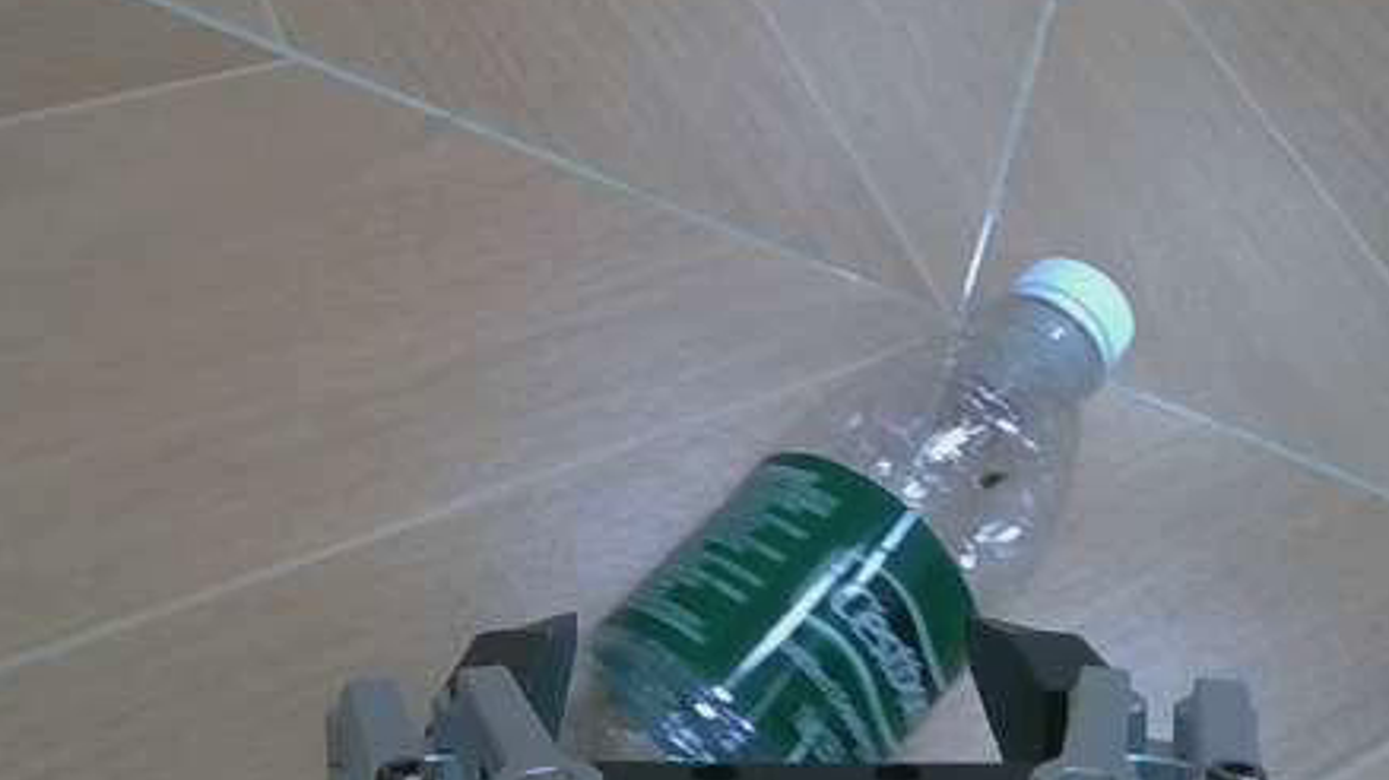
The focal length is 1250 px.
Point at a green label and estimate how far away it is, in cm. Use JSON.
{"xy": [816, 607], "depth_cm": 22.9}
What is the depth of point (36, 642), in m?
0.266
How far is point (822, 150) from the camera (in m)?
0.376
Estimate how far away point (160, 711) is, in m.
0.264
